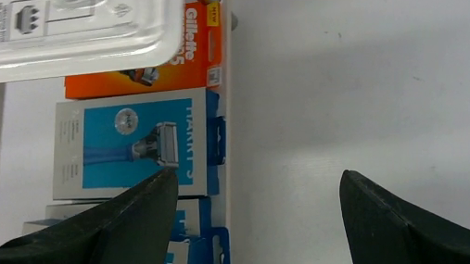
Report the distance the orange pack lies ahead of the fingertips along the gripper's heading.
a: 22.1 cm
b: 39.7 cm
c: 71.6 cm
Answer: a: 22.1 cm
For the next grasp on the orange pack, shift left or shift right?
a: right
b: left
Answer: b: left
